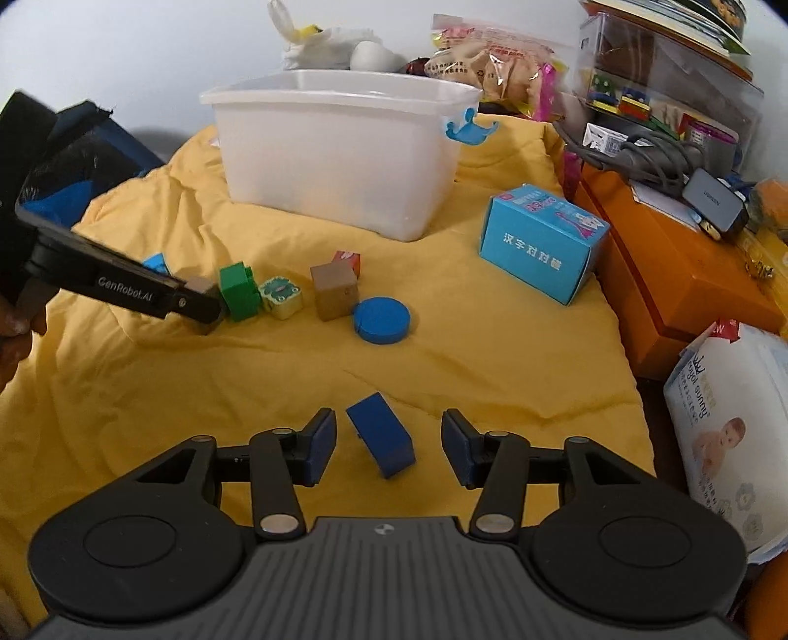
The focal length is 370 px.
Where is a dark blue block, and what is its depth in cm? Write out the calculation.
Position in the image: (373, 418)
Endpoints: (366, 444), (401, 424)
Size in the image = √((401 − 366)² + (444 − 424)²) = 40 px
Real size ≈ 1.9 cm
Depth = focal length × real size ÷ size in the image = 370 × 1.9 ÷ 40 = 17.6 cm
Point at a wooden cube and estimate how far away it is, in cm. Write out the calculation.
Position in the image: (335, 281)
Endpoints: (331, 262), (340, 317)
Size in the image = √((340 − 331)² + (317 − 262)²) = 56 px
Real size ≈ 4.0 cm
Depth = focal length × real size ÷ size in the image = 370 × 4.0 ÷ 56 = 26.4 cm
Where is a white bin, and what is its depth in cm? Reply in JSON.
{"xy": [351, 147], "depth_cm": 28.6}
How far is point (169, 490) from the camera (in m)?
0.057
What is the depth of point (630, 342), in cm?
25.6
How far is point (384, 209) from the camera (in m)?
0.320
